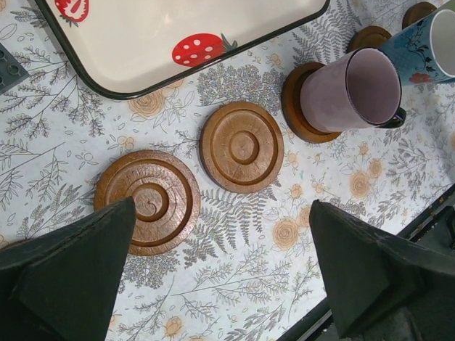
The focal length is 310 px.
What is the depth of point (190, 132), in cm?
35.5
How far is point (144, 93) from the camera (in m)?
0.32
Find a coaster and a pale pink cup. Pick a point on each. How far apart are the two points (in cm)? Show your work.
Coaster: at (147, 175), depth ≈ 32.5 cm
Pale pink cup: at (357, 75), depth ≈ 38.3 cm
Difference in the image plane ≈ 27.3 cm
Depth difference = 38.3 - 32.5 = 5.8 cm
Straight-line distance = sqrt(difference in the image plane^2 + depth difference^2) = sqrt(27.3^2 + 5.8^2) = 27.9 cm
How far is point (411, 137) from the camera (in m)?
0.52
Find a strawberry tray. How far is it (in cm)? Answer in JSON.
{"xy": [138, 39], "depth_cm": 33.0}
